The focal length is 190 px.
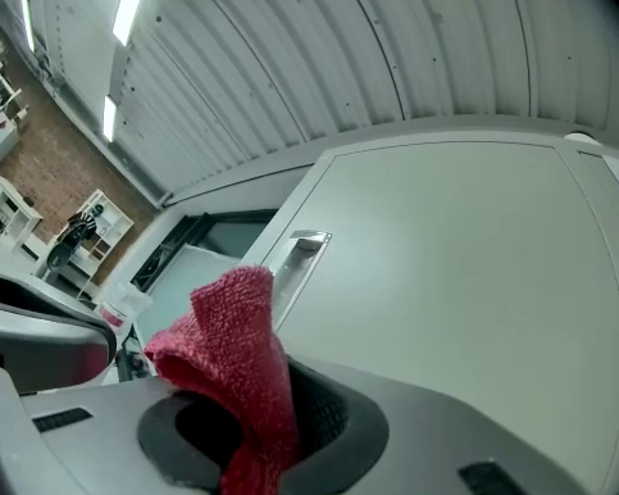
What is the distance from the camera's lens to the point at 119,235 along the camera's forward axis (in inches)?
113.58

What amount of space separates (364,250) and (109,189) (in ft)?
16.258

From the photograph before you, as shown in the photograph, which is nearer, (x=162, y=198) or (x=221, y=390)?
(x=221, y=390)

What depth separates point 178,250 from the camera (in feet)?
8.050

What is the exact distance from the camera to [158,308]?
172.3cm

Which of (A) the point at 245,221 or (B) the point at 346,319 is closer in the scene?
(B) the point at 346,319

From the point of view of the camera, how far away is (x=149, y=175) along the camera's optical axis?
127.46 inches

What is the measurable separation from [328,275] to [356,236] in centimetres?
3.9

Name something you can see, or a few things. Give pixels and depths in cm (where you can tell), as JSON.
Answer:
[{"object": "top grey locker door", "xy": [463, 272]}, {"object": "red cloth", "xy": [239, 349], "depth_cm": 5.4}]

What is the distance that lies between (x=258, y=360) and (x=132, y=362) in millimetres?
2692

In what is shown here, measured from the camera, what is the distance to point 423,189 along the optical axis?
0.518 ft

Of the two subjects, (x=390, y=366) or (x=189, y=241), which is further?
(x=189, y=241)

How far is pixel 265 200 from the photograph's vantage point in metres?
1.829

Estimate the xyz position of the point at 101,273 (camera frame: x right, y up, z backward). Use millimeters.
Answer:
(-4278, -481, -2609)

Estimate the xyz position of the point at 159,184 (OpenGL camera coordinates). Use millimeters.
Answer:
(-3245, 1499, -3420)

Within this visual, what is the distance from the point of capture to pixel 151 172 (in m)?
3.122

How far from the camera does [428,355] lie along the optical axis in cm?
8.2

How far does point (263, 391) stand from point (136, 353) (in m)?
2.862
